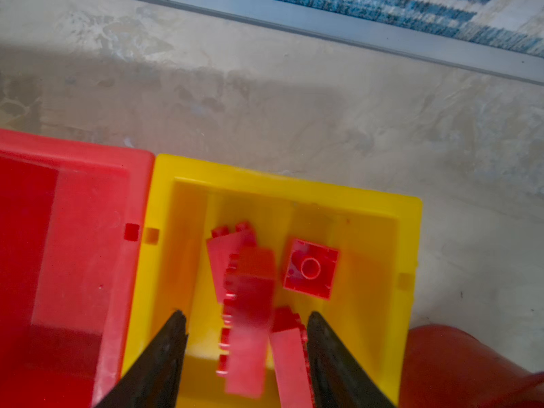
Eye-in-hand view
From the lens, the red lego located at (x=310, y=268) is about 15.2 cm away.
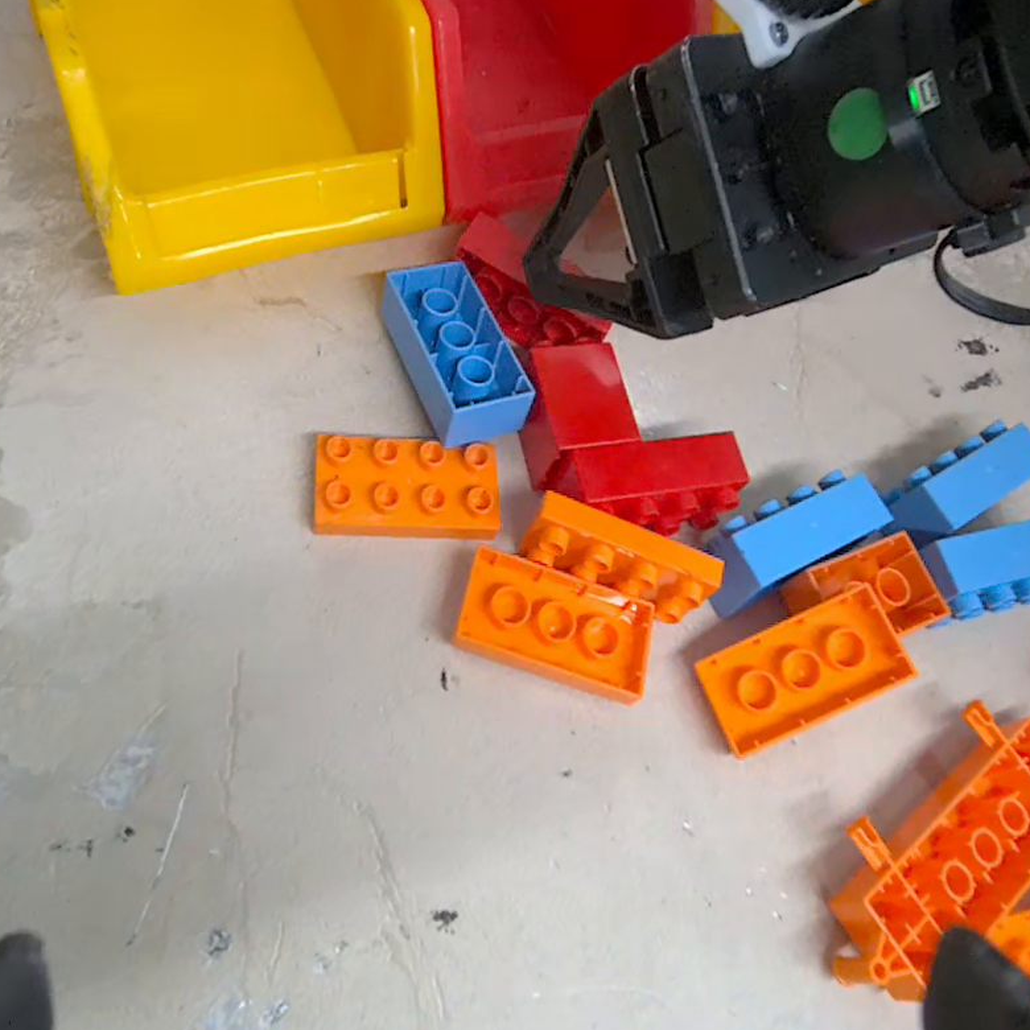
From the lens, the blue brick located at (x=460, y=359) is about 31.8 cm away.
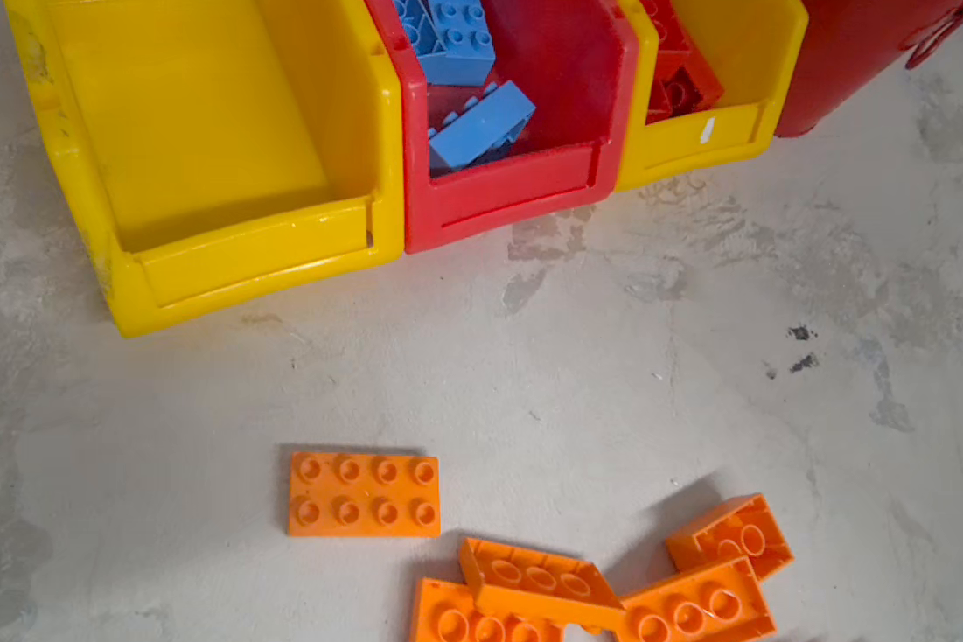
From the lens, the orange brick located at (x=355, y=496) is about 24.3 cm away.
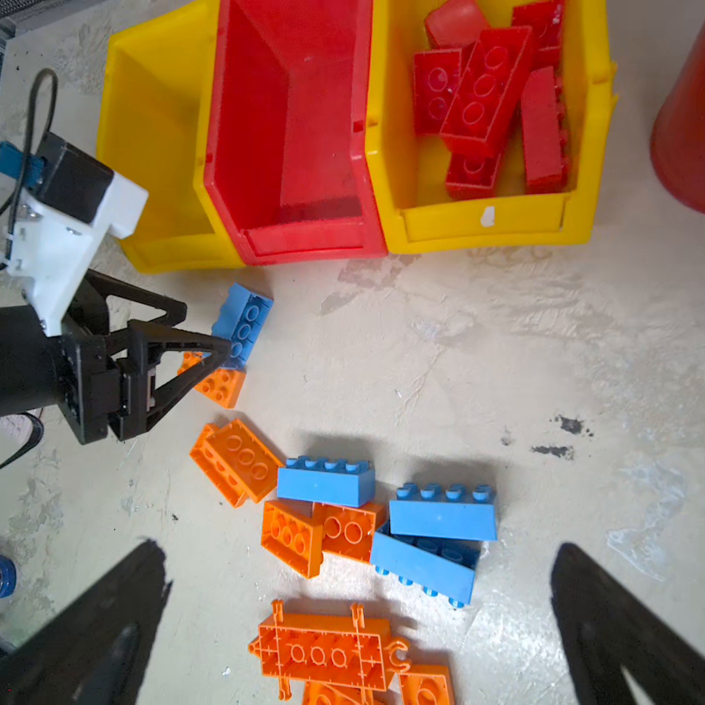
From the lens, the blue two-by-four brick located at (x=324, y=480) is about 27.1 cm away.
